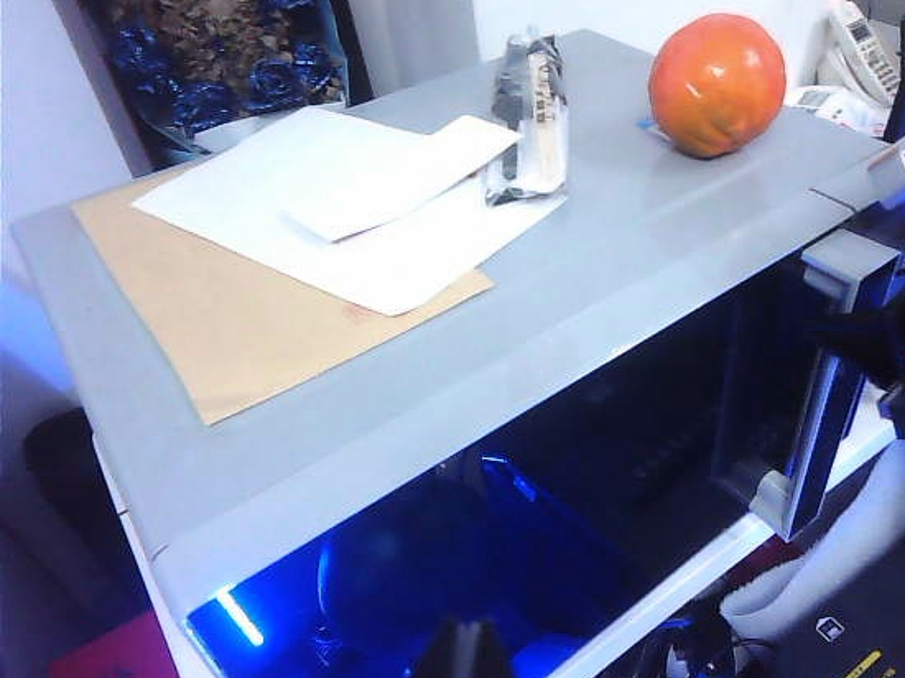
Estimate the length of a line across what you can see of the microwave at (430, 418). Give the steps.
Actual span ≈ 36.5 cm
Opposite edges: (130, 521), (898, 259)
Apparent span = √((898 - 130)² + (521 - 259)²) = 811 px
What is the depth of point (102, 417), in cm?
31.3
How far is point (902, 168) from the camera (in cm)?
32.5
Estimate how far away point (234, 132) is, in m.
0.634
